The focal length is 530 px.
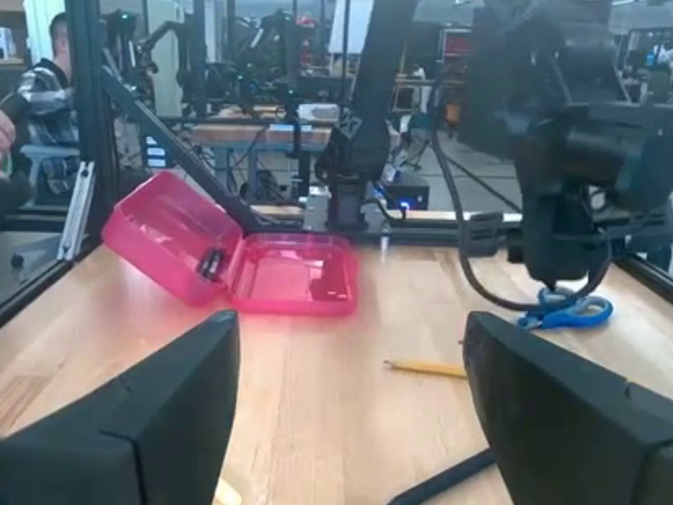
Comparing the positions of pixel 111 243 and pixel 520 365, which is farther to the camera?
pixel 111 243

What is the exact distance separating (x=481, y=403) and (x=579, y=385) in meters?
0.026

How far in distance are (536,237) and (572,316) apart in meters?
0.126

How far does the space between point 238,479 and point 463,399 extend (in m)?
0.189

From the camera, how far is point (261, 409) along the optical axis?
1.295 ft

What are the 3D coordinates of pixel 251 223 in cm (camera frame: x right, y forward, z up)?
(-12.6, 77.4, 4.2)

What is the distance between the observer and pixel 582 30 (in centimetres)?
43.4

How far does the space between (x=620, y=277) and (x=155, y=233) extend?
57.3 cm

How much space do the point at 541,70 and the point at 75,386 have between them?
1.489 ft

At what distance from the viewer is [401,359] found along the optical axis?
475mm

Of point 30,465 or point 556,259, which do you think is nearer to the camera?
point 30,465

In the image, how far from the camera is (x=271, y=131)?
198.4 centimetres

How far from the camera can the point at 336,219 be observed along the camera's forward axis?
0.772 metres

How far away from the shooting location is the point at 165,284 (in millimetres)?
542

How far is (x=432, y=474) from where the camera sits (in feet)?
1.128

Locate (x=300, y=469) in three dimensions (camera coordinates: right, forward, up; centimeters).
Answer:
(-2.3, 33.9, -14.0)

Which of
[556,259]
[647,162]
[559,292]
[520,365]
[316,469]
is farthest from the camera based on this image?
[559,292]

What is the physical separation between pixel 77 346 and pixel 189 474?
0.443 meters

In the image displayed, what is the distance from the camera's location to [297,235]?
736 mm

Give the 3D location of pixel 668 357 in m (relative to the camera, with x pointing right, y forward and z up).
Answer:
(0.303, 0.503, -0.096)

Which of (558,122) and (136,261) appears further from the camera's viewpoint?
(136,261)

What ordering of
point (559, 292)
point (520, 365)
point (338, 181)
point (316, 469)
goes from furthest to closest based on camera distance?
point (338, 181) → point (559, 292) → point (316, 469) → point (520, 365)

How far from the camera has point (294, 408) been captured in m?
0.400
